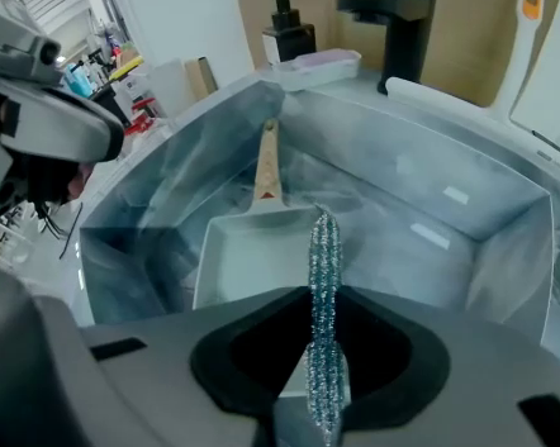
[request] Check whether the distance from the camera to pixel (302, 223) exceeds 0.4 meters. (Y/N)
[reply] N.
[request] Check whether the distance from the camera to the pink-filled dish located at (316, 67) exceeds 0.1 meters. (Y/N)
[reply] Y.
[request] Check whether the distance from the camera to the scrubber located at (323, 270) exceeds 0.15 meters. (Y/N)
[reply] N.
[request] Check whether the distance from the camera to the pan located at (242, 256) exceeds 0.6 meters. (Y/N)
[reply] N.
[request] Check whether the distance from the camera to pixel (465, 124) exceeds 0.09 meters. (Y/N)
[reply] Y.
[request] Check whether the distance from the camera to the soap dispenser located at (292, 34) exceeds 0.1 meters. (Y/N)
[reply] Y.
